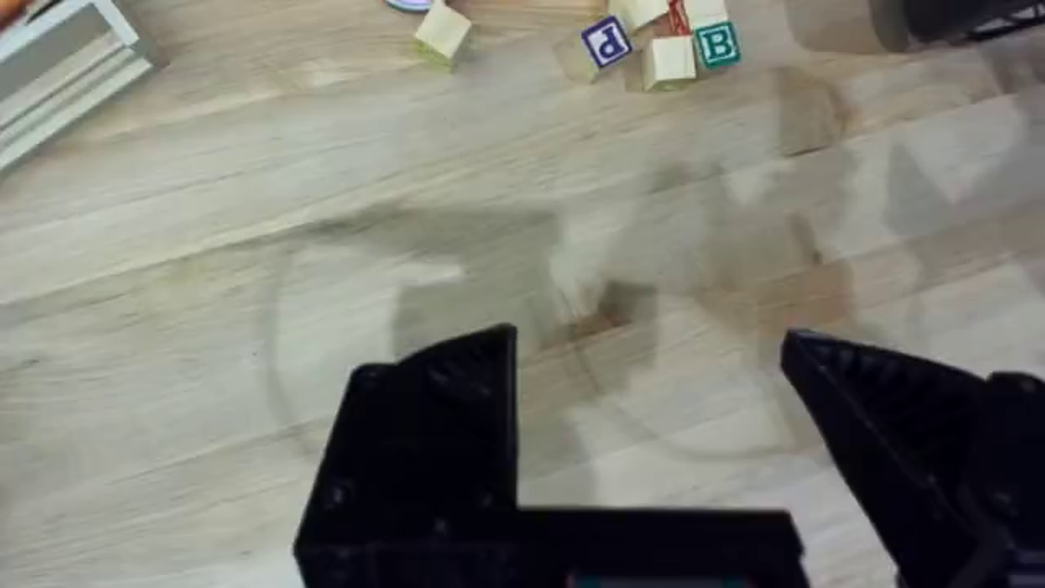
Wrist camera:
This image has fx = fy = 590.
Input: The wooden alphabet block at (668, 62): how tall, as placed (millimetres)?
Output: 31 mm
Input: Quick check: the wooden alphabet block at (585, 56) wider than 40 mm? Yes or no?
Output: no
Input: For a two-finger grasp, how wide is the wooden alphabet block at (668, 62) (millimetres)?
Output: 36 mm
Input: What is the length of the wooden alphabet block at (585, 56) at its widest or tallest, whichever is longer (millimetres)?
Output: 52 mm
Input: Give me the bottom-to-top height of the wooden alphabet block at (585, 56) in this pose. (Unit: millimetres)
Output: 32 mm
